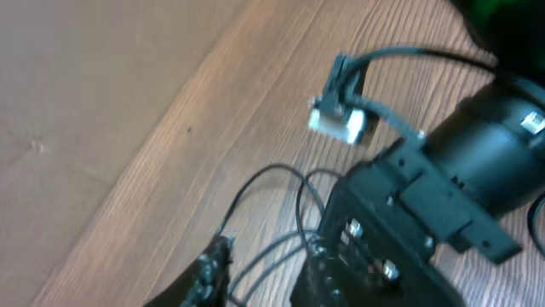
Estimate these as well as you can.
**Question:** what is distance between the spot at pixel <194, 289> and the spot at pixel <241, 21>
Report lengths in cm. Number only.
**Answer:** 54.6

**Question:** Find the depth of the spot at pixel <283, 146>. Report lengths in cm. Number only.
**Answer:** 36.4

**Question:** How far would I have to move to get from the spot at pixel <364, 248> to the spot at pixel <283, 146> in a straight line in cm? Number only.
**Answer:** 24.7

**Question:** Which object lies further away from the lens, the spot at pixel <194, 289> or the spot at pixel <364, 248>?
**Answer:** spot at pixel <364, 248>

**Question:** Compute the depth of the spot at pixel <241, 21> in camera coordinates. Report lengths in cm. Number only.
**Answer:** 52.6

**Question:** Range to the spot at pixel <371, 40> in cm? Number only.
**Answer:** 40.5

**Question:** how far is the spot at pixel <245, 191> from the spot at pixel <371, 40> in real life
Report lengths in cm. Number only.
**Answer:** 28.4

